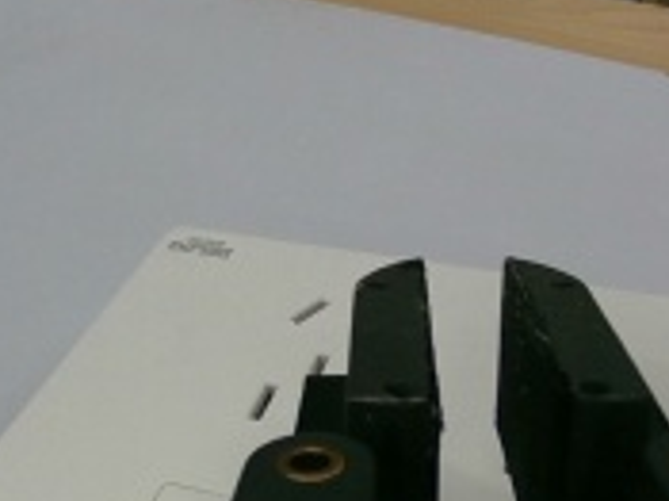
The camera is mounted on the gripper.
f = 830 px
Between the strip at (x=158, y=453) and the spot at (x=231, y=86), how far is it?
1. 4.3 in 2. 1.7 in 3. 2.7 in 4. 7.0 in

4

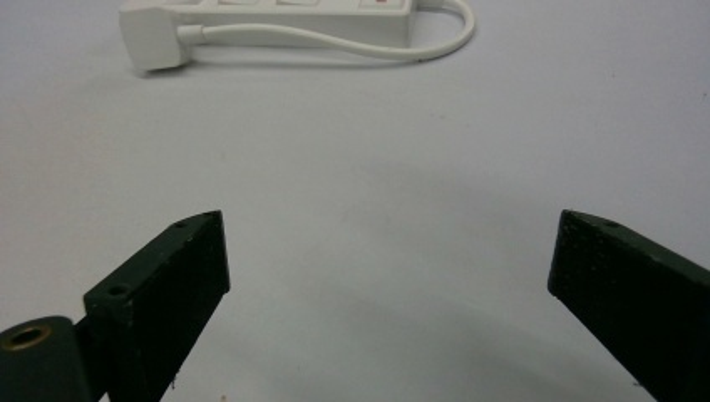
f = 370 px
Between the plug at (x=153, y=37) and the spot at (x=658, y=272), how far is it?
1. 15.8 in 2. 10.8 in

2

